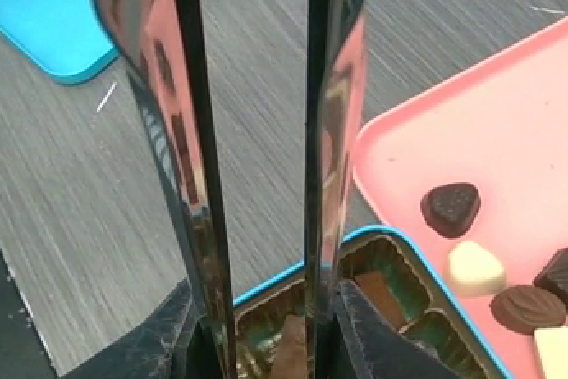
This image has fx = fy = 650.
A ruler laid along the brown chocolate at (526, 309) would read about 36 millimeters.
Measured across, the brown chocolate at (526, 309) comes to 24 millimeters.
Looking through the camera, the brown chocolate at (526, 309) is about 324 millimeters away.
